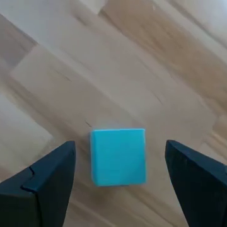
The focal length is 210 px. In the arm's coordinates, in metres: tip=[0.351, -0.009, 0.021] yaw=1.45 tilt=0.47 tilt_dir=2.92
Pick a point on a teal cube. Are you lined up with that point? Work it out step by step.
Teal cube: pixel (117, 156)
Where the gripper would land: (122, 148)
Error right in the image ≈ -0.002 m
Error up in the image ≈ -0.005 m
Image right, in the arm's axes = (cos(yaw), sin(yaw)) = (cos(1.45), sin(1.45)) = (0.121, 0.993)
Image up, in the arm's axes = (-sin(yaw), cos(yaw)) = (-0.993, 0.121)
Move = error right × image right + error up × image up = -0.002 × (0.121, 0.993) + (-0.005) × (-0.993, 0.121) = (0.005, -0.003) m
Goal = tip + move = (0.351, -0.009) + (0.005, -0.003) = (0.356, -0.012) m
Length of the move = √(0.005² + (-0.003)²) = 0.006 m
Lined up (within 0.02 m)? 0.006 < 0.02, so yes
